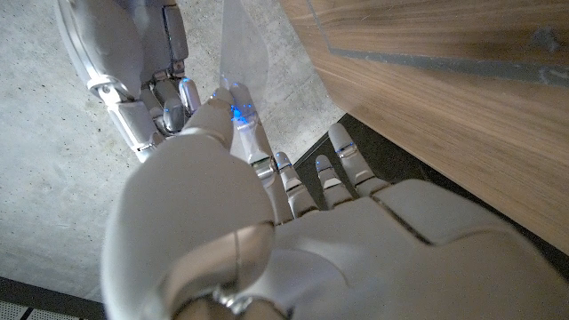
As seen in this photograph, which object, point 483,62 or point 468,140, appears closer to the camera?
point 483,62

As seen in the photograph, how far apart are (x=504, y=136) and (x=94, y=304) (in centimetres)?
161.9

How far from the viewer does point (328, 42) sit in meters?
0.50

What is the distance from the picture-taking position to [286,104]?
0.79 metres

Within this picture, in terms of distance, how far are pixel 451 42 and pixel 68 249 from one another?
1368 millimetres

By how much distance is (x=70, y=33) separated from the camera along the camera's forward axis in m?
0.11

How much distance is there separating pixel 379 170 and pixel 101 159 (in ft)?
3.10

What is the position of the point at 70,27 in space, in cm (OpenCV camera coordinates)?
(-12.0, -7.3, 11.4)

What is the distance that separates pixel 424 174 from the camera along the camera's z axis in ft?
1.48

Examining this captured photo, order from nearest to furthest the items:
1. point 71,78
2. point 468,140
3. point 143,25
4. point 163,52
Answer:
point 143,25
point 163,52
point 468,140
point 71,78

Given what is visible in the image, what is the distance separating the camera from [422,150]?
1.400 ft

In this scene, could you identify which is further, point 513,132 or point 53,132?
point 53,132

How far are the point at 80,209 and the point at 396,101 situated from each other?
1.14 metres

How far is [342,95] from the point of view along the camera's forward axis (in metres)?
0.66

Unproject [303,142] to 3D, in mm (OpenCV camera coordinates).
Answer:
(103, -92, 878)

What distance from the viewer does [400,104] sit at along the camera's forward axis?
0.39 metres

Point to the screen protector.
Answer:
(237, 53)

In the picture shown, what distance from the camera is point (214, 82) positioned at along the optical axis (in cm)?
70.0
